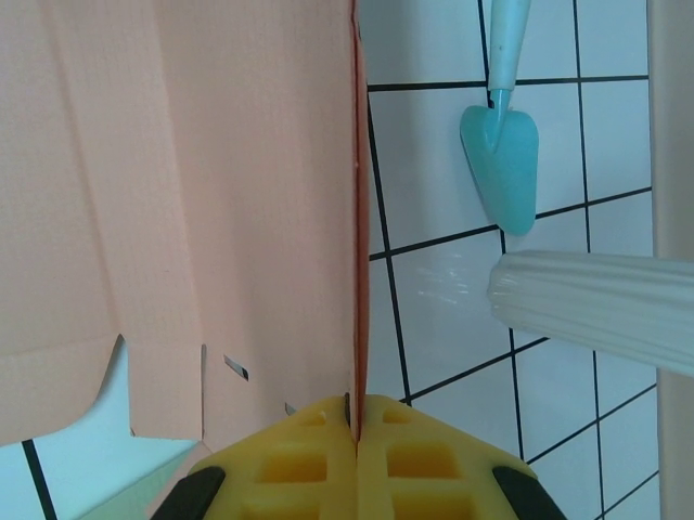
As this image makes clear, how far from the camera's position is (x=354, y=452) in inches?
2.64

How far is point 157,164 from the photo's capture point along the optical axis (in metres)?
0.19

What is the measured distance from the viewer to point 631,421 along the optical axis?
41.8cm

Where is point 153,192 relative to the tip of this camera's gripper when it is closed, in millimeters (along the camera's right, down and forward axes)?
(-88, -66, 96)

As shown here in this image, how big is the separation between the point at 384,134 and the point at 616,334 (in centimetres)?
17.2

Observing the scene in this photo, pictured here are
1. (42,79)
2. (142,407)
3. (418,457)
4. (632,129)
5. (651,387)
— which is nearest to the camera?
(418,457)

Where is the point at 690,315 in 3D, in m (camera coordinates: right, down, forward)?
(0.160, 0.024, 0.198)

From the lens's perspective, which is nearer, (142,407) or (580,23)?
(142,407)

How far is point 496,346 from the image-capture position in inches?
12.61

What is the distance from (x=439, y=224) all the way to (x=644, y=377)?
0.30 metres

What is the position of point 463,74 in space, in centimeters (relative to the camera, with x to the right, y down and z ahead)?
(7.8, -12.7, 28.4)

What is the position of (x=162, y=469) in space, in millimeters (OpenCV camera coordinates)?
(-94, 105, 217)

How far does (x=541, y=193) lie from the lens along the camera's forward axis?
329mm

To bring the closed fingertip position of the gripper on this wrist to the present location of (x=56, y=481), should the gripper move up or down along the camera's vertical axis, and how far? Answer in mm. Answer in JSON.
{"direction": "down", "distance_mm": 66}

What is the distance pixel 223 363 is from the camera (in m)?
0.19

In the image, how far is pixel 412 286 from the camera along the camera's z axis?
280 millimetres

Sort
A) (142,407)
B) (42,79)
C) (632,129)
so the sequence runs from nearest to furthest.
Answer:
(42,79)
(142,407)
(632,129)

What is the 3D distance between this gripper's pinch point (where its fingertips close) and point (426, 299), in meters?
0.20

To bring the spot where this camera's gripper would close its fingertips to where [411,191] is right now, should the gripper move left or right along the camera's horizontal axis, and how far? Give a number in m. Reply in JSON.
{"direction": "right", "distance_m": 0.039}

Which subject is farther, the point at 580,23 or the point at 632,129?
the point at 632,129

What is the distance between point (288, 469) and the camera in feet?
0.23

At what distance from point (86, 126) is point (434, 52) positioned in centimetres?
20.5

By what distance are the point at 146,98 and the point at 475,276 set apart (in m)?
0.23

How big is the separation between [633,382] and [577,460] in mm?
100

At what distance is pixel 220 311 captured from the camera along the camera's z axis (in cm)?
18.3

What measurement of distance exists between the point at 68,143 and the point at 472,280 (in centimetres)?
24.9

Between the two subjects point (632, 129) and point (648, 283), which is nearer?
point (648, 283)
